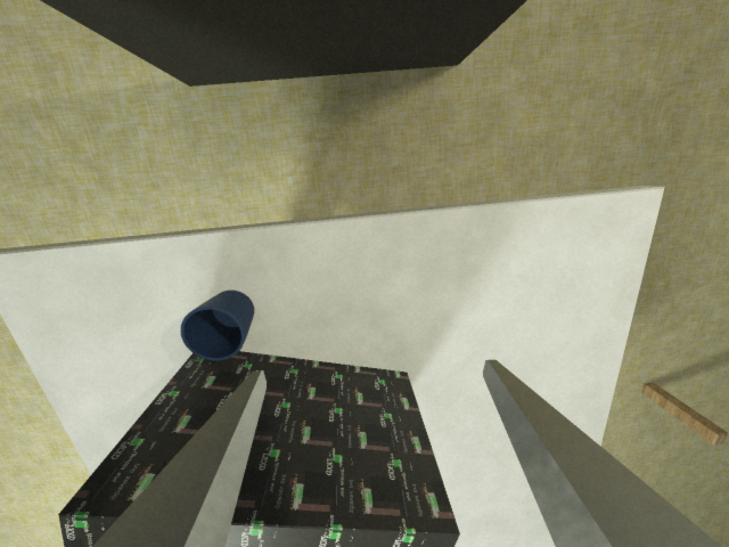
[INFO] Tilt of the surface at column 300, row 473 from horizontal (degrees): 90
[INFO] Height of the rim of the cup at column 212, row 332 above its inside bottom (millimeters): 51
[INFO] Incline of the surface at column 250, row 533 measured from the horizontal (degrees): 0
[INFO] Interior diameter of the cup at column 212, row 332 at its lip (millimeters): 53
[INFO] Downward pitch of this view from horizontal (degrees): 71
